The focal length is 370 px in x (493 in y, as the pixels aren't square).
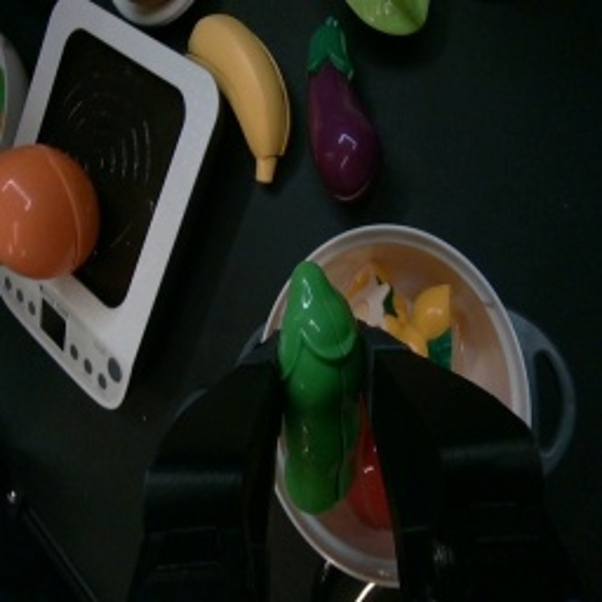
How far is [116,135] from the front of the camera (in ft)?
0.797

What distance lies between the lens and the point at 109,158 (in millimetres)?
244

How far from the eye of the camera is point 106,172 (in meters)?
0.244

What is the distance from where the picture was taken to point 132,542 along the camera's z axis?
0.278 m

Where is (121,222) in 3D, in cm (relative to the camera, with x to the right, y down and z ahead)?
(-11.8, -3.7, 23.9)

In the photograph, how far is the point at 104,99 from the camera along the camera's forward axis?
24.8 cm

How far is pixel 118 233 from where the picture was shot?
23.9 cm

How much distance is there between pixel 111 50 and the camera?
247 millimetres

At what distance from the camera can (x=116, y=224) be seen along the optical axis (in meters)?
0.240

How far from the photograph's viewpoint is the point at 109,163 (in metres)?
0.244
